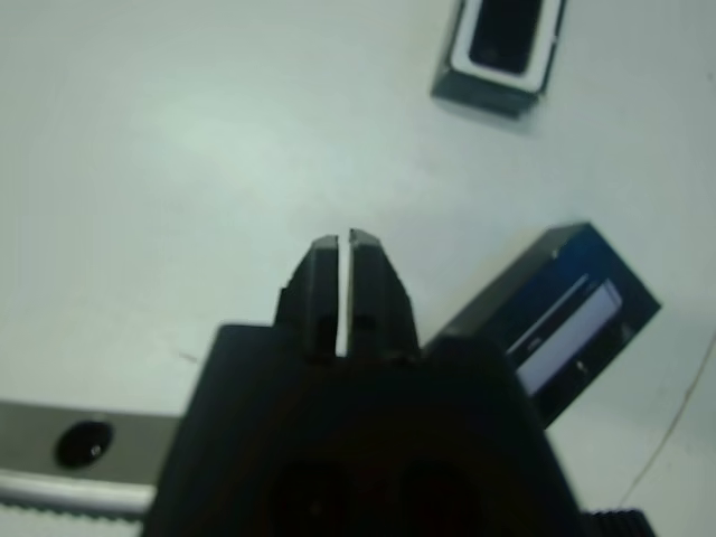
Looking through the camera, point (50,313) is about 16.1 centimeters away.
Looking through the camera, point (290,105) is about 16.9 centimeters away.
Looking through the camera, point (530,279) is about 14.5 centimeters away.
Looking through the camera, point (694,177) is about 17.6 centimeters away.
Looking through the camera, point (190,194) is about 16.6 centimeters away.
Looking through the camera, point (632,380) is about 17.3 centimeters away.
